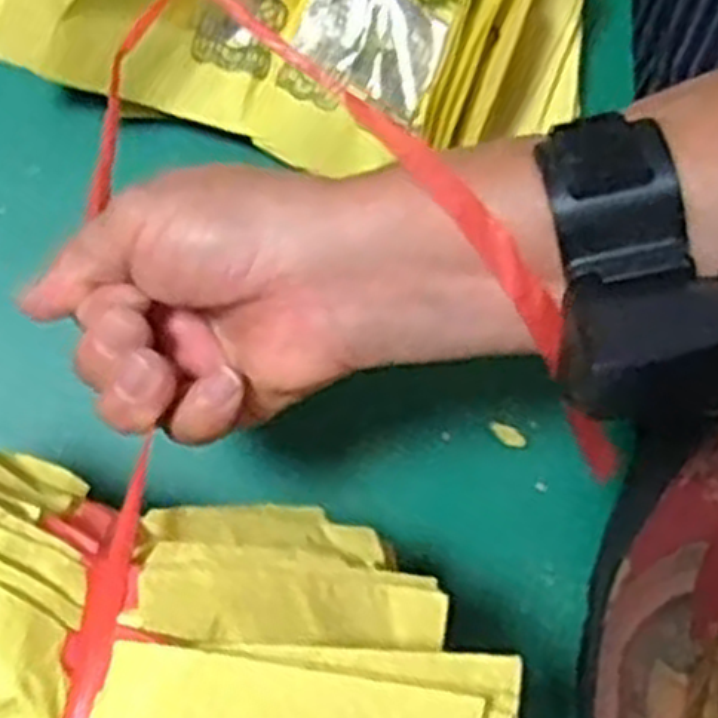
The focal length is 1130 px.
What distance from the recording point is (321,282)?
32.9 centimetres

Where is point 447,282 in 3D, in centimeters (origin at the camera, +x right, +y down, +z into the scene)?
(2.5, -2.2, 32.7)

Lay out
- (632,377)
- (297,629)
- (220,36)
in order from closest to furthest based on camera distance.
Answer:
1. (632,377)
2. (297,629)
3. (220,36)

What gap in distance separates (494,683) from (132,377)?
0.440ft

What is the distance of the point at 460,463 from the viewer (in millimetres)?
512

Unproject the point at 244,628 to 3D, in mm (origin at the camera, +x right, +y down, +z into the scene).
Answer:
(-31, 72, 310)

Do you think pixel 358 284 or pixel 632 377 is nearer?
pixel 632 377

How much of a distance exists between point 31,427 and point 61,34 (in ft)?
0.543

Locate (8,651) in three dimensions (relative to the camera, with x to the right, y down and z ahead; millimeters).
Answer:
(-84, 70, 274)

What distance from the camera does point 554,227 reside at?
0.318 meters

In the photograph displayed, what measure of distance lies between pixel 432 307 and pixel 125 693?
0.135 meters

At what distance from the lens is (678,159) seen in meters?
0.317

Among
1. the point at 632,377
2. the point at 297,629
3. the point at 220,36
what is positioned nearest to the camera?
the point at 632,377

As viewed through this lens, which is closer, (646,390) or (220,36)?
(646,390)

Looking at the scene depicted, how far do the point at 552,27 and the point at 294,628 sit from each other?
0.996 feet

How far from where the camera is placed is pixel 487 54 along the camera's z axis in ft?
1.555

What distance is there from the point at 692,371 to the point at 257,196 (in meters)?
0.130

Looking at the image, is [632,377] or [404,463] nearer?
[632,377]

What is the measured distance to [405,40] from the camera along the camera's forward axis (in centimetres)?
48.4

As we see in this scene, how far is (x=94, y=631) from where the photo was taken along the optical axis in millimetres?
289

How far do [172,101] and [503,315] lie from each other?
224 mm

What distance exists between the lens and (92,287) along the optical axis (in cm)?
35.1

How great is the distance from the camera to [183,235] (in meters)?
0.328
